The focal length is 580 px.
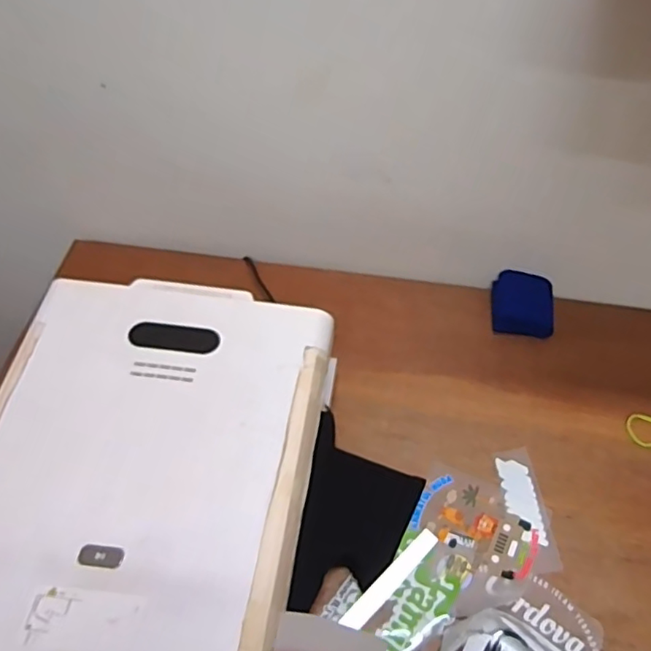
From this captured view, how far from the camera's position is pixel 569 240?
41.02 inches

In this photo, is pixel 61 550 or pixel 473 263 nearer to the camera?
pixel 61 550

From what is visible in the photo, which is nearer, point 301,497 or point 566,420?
point 301,497

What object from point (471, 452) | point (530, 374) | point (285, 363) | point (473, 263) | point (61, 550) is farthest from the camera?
point (473, 263)

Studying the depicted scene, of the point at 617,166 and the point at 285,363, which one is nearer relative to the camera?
the point at 285,363

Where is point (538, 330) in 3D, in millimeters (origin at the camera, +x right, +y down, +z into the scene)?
(385, 13, 1022)

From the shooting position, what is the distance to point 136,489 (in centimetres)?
69.0

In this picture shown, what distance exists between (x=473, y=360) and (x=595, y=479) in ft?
0.935

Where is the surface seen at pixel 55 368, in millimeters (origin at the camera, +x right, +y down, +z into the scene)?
(-344, 63, 790)

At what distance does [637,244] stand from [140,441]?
892 millimetres

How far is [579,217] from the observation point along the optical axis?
102.3 cm

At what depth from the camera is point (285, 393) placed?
2.506 feet

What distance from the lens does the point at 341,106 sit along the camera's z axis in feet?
3.121

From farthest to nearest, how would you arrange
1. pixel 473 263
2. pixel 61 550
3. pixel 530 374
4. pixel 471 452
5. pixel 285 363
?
pixel 473 263 → pixel 530 374 → pixel 471 452 → pixel 285 363 → pixel 61 550

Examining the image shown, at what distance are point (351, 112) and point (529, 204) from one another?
338 mm

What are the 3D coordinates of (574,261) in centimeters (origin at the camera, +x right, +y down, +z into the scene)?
(45.8, -11.2, 105.9)

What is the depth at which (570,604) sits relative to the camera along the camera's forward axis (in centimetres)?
73.1

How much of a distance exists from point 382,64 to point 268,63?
0.577 ft

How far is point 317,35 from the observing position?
90.4cm

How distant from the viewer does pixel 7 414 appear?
2.465ft

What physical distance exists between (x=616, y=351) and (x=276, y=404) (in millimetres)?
641

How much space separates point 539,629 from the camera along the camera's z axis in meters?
0.718

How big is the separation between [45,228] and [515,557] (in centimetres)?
158.9
